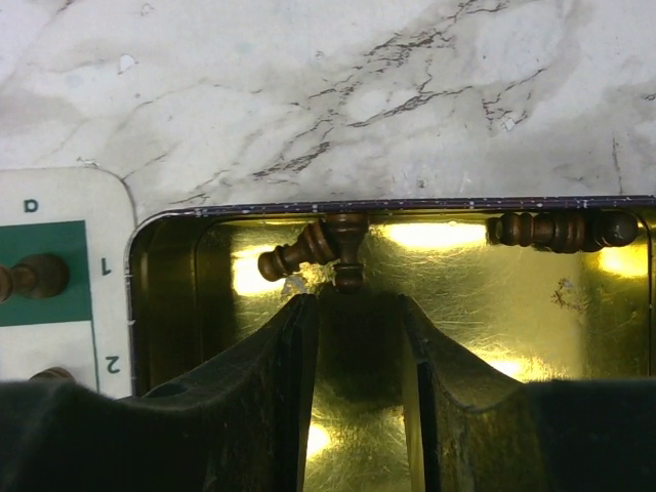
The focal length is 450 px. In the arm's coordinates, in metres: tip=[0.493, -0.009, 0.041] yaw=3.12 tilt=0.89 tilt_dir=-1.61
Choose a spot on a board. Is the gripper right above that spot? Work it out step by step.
Board: at (11, 214)
Going straight down, the gripper lands at: (357, 299)
Offset right in the image: about -0.128 m
Offset up in the image: about 0.033 m
Image right, in the arm's axes = (cos(yaw), sin(yaw)) = (cos(3.12), sin(3.12)) = (-1.000, 0.022)
Image up, in the arm's axes = (-sin(yaw), cos(yaw)) = (-0.022, -1.000)
Move = offset right * image right + offset up * image up = -0.128 * (-1.000, 0.022) + 0.033 * (-0.022, -1.000) = (0.127, -0.036) m
New position = tip + move = (0.493, -0.009) + (0.127, -0.036) = (0.620, -0.045) m
Length of the move = sqrt(0.127^2 + (-0.036)^2) = 0.132 m
Lined up (within 0.02 m)? 0.132 >= 0.02, so no
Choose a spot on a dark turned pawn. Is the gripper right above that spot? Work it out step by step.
Dark turned pawn: at (313, 250)
Going straight down, the gripper lands at: (357, 299)
Offset right in the image: about -0.013 m
Offset up in the image: about 0.019 m
Image right, in the arm's axes = (cos(yaw), sin(yaw)) = (cos(3.12), sin(3.12)) = (-1.000, 0.022)
Image up, in the arm's axes = (-sin(yaw), cos(yaw)) = (-0.022, -1.000)
Move = offset right * image right + offset up * image up = -0.013 * (-1.000, 0.022) + 0.019 * (-0.022, -1.000) = (0.013, -0.019) m
New position = tip + move = (0.493, -0.009) + (0.013, -0.019) = (0.506, -0.028) m
Length of the move = sqrt(0.013^2 + (-0.019)^2) = 0.023 m
Lined up (within 0.02 m)? 0.023 >= 0.02, so no
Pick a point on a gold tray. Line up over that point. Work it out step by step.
Gold tray: at (651, 308)
Going straight down, the gripper lands at: (357, 299)
Offset right in the image: about 0.111 m
Offset up in the image: about -0.004 m
Image right, in the arm's axes = (cos(yaw), sin(yaw)) = (cos(3.12), sin(3.12)) = (-1.000, 0.022)
Image up, in the arm's axes = (-sin(yaw), cos(yaw)) = (-0.022, -1.000)
Move = offset right * image right + offset up * image up = 0.111 * (-1.000, 0.022) + (-0.004) * (-0.022, -1.000) = (-0.111, 0.006) m
New position = tip + move = (0.493, -0.009) + (-0.111, 0.006) = (0.382, -0.003) m
Length of the move = sqrt((-0.111)^2 + 0.006^2) = 0.111 m
Lined up to begin with (within 0.02 m)? 0.111 >= 0.02, so no
